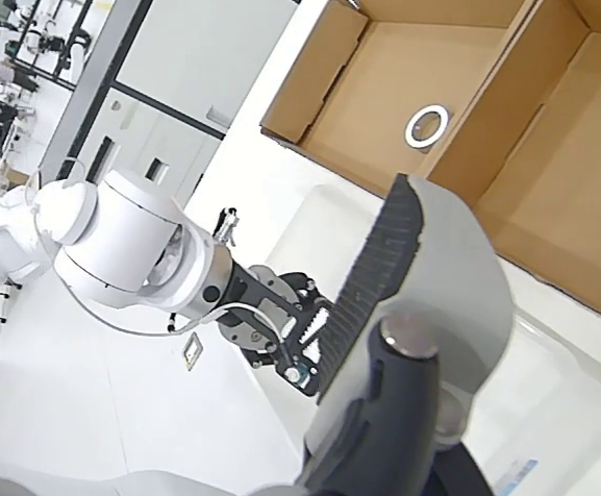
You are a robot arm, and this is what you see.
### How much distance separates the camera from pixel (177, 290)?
Around 41.4 centimetres.

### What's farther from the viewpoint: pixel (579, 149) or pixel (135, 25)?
Pixel (135, 25).

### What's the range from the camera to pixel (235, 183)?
Around 89.3 centimetres.

